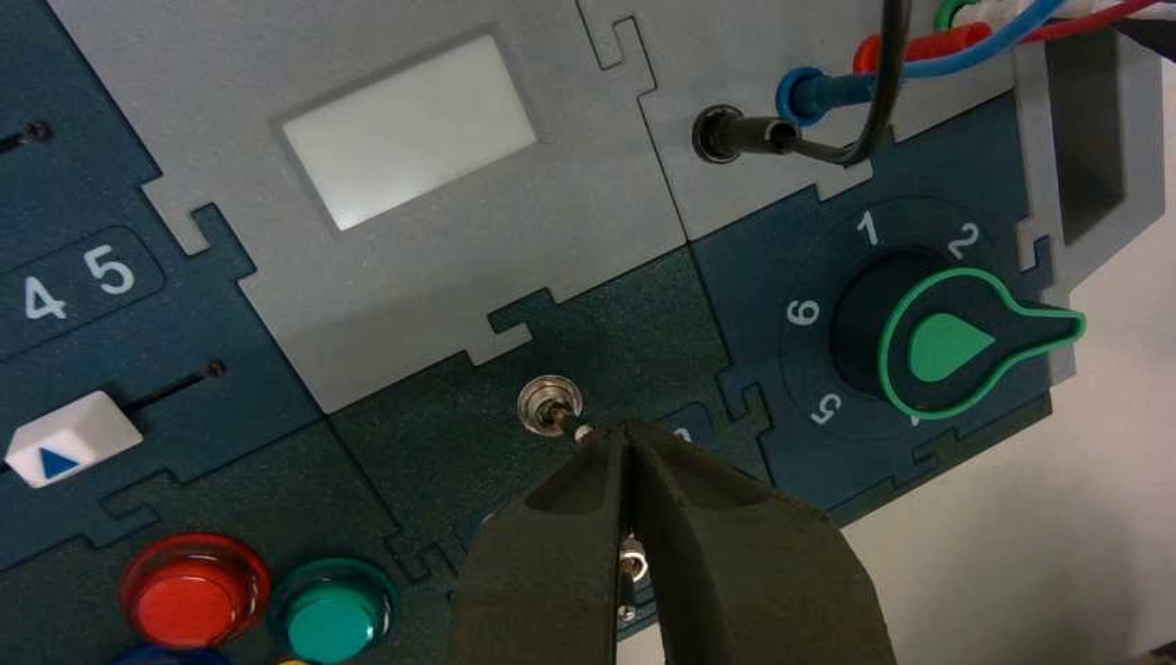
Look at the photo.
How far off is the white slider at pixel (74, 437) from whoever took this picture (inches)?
4.7 in
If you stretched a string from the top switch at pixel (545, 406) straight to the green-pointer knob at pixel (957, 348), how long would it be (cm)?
10.9 cm
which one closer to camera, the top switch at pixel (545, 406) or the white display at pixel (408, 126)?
the white display
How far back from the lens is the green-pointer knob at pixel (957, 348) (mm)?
156 mm
